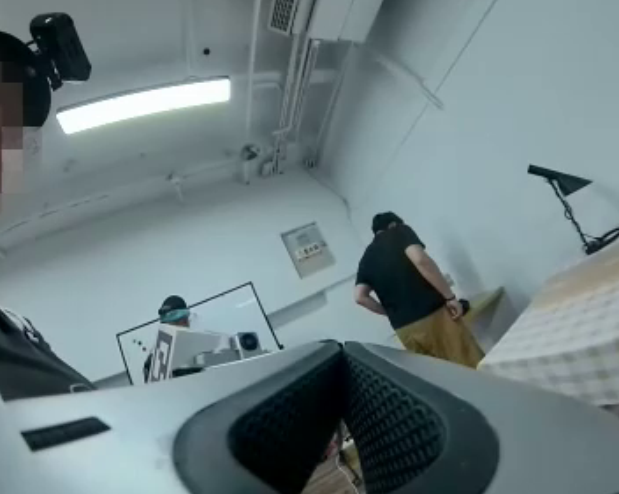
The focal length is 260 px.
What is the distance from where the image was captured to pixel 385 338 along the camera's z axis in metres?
2.840

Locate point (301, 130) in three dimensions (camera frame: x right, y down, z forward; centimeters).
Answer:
(-11.2, -134.0, 288.8)

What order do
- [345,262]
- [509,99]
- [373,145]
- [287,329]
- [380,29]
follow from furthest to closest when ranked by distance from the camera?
[345,262]
[287,329]
[373,145]
[380,29]
[509,99]

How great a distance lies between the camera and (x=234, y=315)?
2.116m

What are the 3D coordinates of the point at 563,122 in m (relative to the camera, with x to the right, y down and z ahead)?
(1.327, -0.620, 0.918)

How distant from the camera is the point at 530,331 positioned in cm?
70.3

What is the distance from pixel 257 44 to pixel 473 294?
2.859 meters

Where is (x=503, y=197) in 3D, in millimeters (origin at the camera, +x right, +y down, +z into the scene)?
(1272, -295, 1444)

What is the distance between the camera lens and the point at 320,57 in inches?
85.99

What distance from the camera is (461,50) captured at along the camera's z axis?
1.228m

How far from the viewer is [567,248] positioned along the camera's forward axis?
116.7cm

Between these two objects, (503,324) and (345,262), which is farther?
(345,262)

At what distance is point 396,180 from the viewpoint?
231.0cm

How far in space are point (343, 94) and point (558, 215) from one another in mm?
2235

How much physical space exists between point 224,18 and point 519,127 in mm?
2283

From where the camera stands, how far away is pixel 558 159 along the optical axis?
1031 millimetres

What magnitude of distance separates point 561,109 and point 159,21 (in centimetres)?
269.8

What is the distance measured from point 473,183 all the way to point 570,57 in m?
1.013

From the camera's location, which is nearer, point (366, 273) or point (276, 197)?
point (366, 273)

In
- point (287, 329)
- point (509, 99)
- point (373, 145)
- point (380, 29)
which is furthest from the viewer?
point (287, 329)

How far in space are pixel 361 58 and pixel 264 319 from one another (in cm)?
243.8

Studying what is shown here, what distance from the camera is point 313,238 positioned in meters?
3.072

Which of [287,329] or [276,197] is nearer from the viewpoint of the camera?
[287,329]
